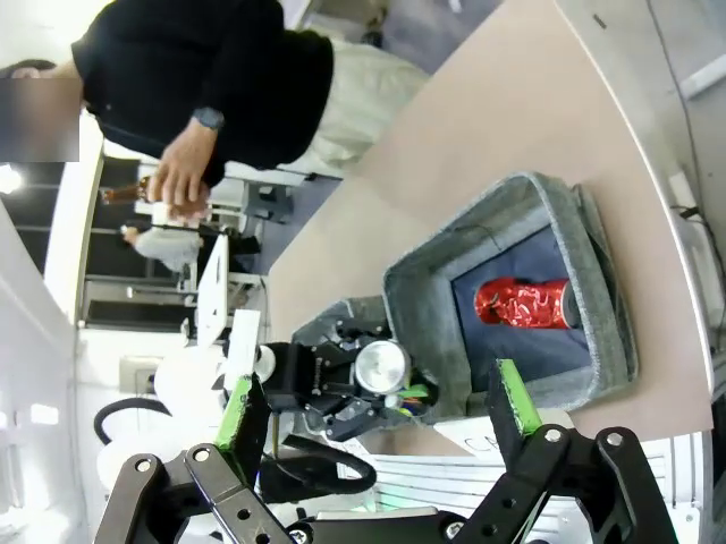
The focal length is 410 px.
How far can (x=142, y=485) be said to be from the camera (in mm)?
81

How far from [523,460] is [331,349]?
35.7cm

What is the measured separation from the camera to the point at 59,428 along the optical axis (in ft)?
11.777

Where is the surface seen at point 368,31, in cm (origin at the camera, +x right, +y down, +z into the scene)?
(4.5, -185.3, 269.4)

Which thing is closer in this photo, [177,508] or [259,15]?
[177,508]

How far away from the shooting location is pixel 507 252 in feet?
1.607

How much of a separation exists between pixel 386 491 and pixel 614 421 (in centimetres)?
72.3

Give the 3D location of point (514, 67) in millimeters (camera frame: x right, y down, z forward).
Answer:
(207, -289, 483)

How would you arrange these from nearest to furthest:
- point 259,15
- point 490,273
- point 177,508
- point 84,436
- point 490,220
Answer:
1. point 177,508
2. point 490,220
3. point 490,273
4. point 259,15
5. point 84,436

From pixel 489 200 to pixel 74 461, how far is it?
18.256ft

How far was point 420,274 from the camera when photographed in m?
0.580

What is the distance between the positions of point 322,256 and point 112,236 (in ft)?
16.058

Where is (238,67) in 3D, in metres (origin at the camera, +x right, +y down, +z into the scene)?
(-0.222, -0.382, 0.652)

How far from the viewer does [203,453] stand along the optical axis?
97mm

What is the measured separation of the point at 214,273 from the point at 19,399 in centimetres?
250.7

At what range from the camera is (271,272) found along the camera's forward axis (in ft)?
4.547

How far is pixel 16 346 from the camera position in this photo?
9.116ft

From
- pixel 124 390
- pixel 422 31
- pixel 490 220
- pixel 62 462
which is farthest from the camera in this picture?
pixel 124 390

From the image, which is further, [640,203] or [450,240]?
[450,240]

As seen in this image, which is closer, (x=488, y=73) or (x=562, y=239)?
(x=562, y=239)

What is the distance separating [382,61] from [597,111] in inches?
22.81

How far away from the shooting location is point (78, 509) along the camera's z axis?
353.3cm

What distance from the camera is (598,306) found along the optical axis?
311 millimetres
